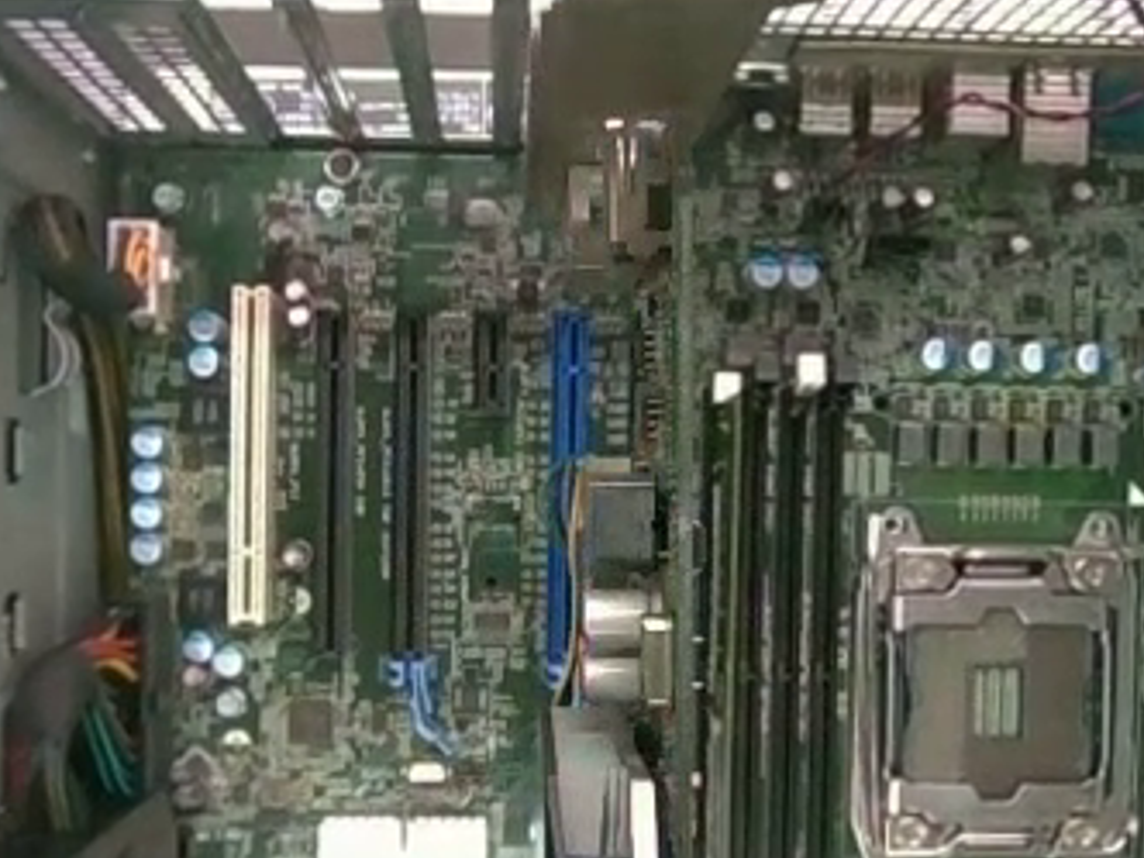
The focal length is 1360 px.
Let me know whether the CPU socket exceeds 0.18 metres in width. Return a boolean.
false
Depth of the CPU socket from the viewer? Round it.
0.36 metres
